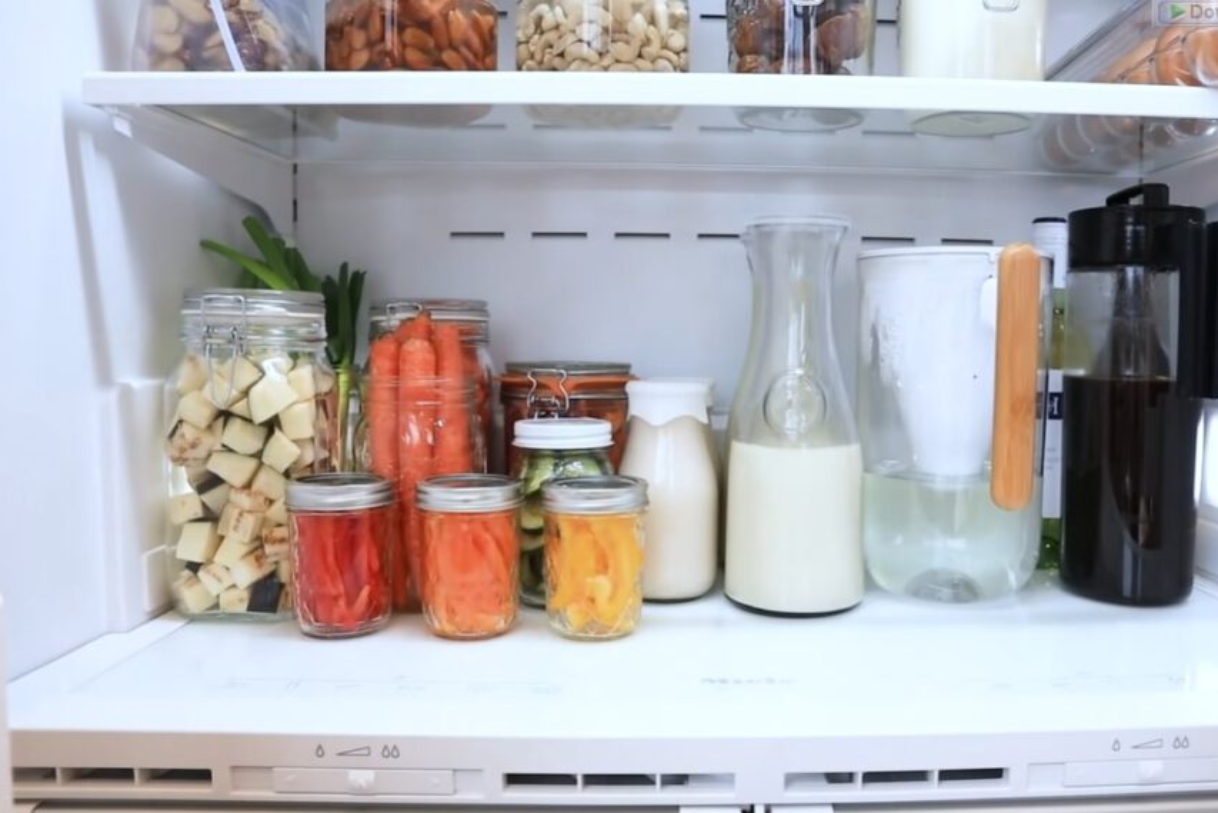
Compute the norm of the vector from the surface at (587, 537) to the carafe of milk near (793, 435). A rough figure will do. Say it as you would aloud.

sixteen centimetres

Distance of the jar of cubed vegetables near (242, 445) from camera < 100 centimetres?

yes

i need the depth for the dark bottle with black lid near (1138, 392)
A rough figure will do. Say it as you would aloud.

seventy-eight centimetres

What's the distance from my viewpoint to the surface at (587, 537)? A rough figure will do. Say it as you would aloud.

seventy-one centimetres

